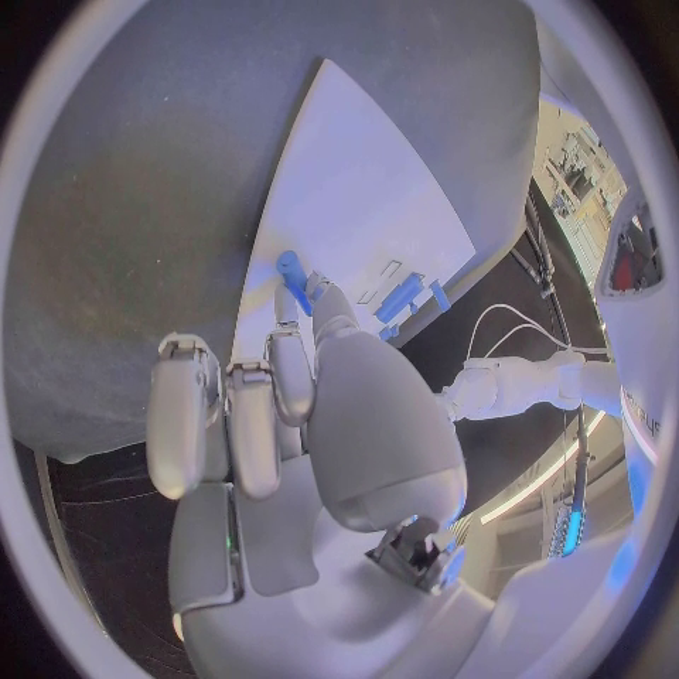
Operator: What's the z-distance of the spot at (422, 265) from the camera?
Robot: ~21.9 cm.
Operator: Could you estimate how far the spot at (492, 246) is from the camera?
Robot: ~33.6 cm.
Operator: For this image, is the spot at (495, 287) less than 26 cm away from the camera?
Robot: Nope.
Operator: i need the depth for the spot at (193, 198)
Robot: ~6.2 cm.
